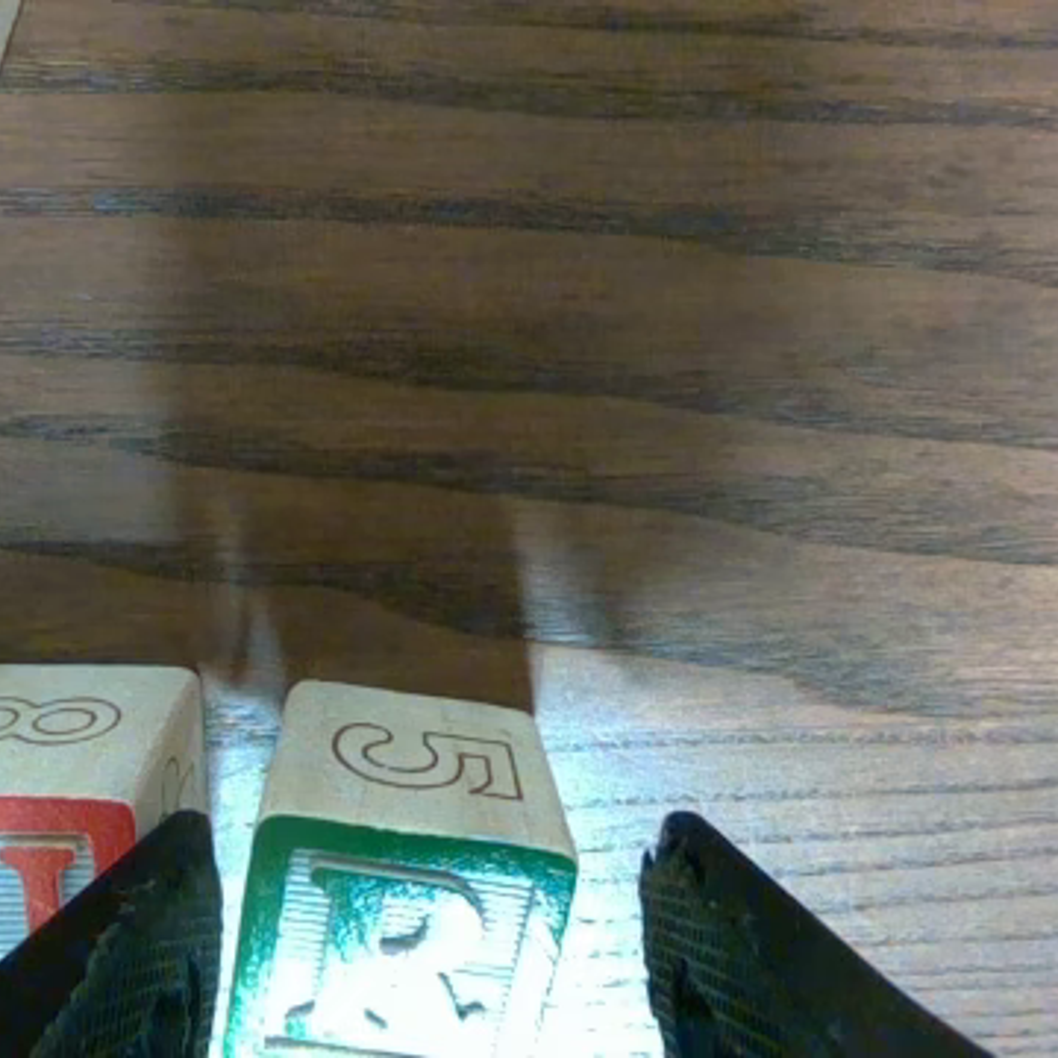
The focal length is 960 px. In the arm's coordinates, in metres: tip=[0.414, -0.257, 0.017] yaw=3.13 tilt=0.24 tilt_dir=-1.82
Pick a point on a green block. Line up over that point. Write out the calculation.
Green block: pixel (401, 924)
Spot straight below the gripper: (414, 868)
Offset right in the image ≈ -0.001 m
Offset up in the image ≈ -0.001 m
Image right, in the arm's axes = (cos(yaw), sin(yaw)) = (cos(3.13), sin(3.13)) = (-1.000, 0.012)
Image up, in the arm's axes = (-sin(yaw), cos(yaw)) = (-0.012, -1.000)
Move = offset right · image right + offset up · image up = -0.001 · (-1.000, 0.012) + (-0.001) · (-0.012, -1.000) = (0.001, 0.001) m
New position = tip + move = (0.414, -0.257) + (0.001, 0.001) = (0.415, -0.256) m
Distance to move = √(0.001² + 0.001²) = 0.001 m
Lined up to begin with (within 0.02 m)? 0.001 < 0.02, so yes
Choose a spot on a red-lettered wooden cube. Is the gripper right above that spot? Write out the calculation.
Red-lettered wooden cube: pixel (10, 789)
Spot straight below the gripper: (414, 868)
Offset right in the image ≈ -0.036 m
Offset up in the image ≈ 0.012 m
Image right, in the arm's axes = (cos(yaw), sin(yaw)) = (cos(3.13), sin(3.13)) = (-1.000, 0.012)
Image up, in the arm's axes = (-sin(yaw), cos(yaw)) = (-0.012, -1.000)
Move = offset right · image right + offset up · image up = -0.036 · (-1.000, 0.012) + 0.012 · (-0.012, -1.000) = (0.036, -0.012) m
New position = tip + move = (0.414, -0.257) + (0.036, -0.012) = (0.450, -0.269) m
Distance to move = √(0.036² + (-0.012)²) = 0.038 m
Lined up (within 0.02 m)? 0.038 ≥ 0.02, so no
